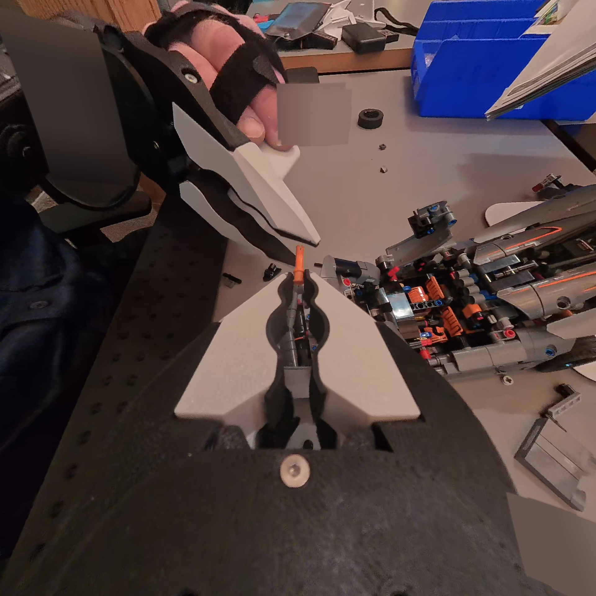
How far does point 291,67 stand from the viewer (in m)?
0.560

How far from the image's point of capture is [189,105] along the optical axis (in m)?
0.124

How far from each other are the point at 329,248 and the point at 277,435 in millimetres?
208

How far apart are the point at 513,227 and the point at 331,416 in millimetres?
238

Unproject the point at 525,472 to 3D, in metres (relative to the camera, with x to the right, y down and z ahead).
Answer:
(0.167, 0.128, 0.183)

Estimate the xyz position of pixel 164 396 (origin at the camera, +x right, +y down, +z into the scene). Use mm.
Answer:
(-36, 26, 67)

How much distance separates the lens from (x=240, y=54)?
0.136 metres

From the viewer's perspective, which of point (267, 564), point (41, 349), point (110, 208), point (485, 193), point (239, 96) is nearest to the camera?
point (267, 564)

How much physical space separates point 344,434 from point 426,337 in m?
0.164

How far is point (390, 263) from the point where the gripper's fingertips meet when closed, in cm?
12.6

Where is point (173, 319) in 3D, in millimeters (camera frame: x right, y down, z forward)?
(-121, 21, 243)

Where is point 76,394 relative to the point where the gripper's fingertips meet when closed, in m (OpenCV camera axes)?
(-0.214, 0.108, 0.089)

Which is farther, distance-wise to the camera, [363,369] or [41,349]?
[41,349]

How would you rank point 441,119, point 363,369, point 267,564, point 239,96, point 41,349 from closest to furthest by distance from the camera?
1. point 267,564
2. point 363,369
3. point 239,96
4. point 41,349
5. point 441,119

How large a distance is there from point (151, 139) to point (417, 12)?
3.112 feet

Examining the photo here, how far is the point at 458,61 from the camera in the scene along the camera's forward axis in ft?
1.225

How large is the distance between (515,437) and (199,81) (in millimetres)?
315

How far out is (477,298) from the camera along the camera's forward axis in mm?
190

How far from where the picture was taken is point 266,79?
0.145 meters

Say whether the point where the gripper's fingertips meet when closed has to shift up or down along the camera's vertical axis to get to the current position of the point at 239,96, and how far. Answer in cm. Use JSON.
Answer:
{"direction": "up", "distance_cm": 9.8}

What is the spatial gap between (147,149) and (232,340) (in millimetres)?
155

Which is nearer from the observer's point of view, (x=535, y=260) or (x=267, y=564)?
(x=267, y=564)

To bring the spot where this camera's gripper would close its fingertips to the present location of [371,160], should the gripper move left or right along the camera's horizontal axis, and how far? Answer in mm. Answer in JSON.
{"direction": "right", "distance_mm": 115}

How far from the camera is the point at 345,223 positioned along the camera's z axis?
1.073ft

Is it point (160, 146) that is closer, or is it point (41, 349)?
point (160, 146)

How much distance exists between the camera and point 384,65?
1.832ft

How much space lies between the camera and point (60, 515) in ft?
0.556
